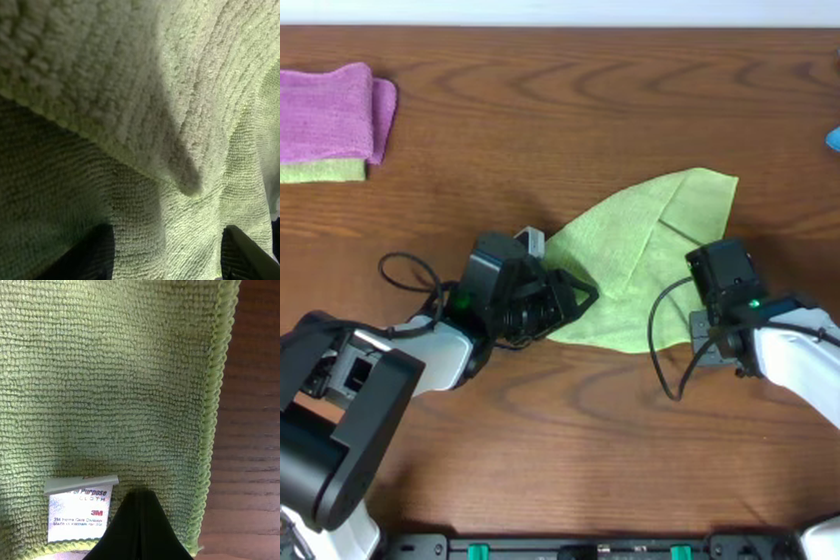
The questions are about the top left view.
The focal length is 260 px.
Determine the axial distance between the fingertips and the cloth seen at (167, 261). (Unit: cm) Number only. 1.4
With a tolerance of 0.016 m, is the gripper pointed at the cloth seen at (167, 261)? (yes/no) No
